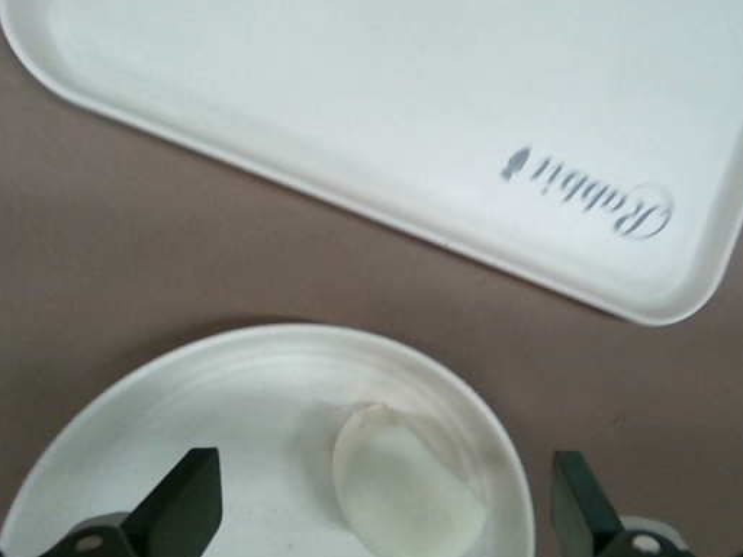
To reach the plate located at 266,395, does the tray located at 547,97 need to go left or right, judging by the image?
left
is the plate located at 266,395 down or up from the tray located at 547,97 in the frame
down
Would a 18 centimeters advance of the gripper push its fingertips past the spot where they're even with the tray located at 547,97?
yes
